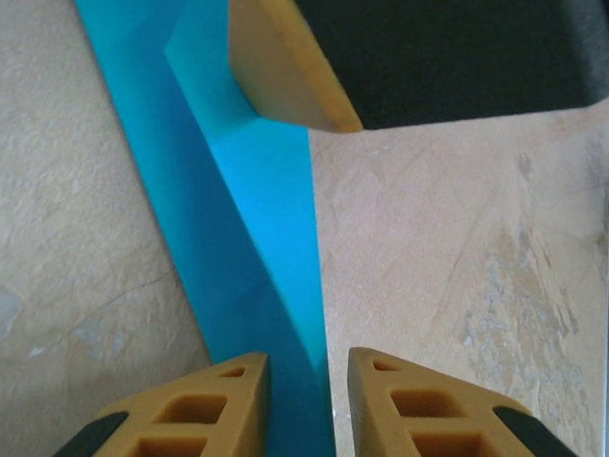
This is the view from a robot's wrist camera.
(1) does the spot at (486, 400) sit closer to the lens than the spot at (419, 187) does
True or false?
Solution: True
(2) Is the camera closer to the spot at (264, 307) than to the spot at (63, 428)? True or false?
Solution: False
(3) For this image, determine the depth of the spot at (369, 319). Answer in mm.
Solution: 131 millimetres
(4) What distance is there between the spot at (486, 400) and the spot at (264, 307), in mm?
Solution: 53 millimetres
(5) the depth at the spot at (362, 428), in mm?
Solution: 73 millimetres
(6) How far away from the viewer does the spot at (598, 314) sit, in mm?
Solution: 260 millimetres
